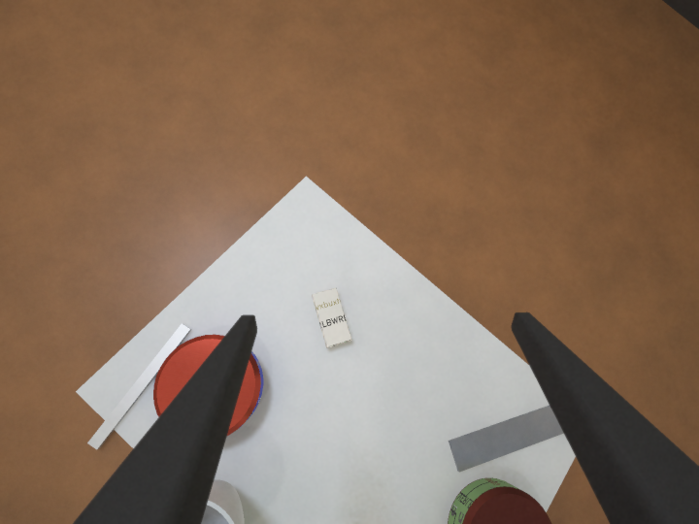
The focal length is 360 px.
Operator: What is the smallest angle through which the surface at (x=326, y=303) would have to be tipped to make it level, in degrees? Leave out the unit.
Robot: 0
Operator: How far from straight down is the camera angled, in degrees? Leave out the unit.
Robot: 18
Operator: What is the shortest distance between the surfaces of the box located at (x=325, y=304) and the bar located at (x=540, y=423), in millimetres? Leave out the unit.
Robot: 131
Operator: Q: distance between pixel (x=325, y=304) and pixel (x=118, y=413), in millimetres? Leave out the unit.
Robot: 200
